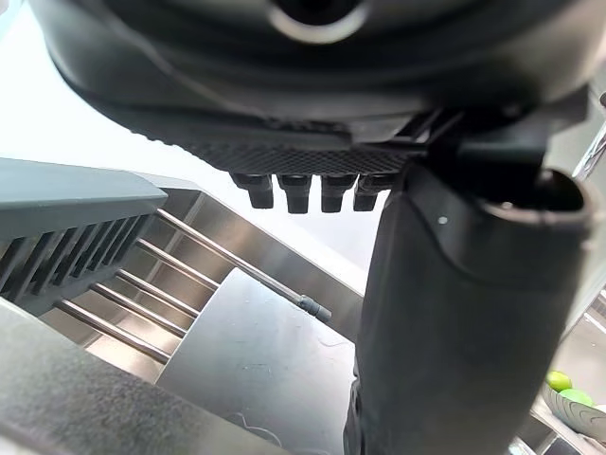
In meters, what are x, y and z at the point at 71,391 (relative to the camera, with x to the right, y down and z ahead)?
(-0.054, 0.032, 0.061)

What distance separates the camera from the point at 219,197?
1.273ft

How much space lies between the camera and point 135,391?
71 mm

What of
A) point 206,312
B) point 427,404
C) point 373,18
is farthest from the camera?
point 206,312

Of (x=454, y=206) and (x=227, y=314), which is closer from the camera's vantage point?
(x=454, y=206)

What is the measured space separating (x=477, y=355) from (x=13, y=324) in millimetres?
105

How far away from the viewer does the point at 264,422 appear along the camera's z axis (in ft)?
0.40

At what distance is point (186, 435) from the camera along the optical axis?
0.235 ft

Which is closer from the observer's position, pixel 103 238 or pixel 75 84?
pixel 75 84

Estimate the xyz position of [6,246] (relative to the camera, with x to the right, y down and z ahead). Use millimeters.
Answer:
(-123, 1, 109)

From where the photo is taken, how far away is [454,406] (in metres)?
0.06

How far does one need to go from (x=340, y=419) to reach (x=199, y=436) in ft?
0.29

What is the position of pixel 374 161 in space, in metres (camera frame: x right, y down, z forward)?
(0.014, -0.020, 0.070)

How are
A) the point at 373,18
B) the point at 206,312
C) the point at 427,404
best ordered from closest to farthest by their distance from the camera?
1. the point at 373,18
2. the point at 427,404
3. the point at 206,312

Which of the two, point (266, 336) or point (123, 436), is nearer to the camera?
point (123, 436)

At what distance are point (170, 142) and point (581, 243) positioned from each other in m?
0.08

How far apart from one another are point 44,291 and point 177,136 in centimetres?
14.3

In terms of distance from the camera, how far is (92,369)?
0.07 meters

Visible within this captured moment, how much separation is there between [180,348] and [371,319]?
0.09 m

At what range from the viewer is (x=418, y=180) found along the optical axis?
5.4cm

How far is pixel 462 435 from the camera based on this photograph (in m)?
0.06

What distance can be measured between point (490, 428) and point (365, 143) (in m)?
0.07

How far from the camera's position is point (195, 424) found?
7.7 cm
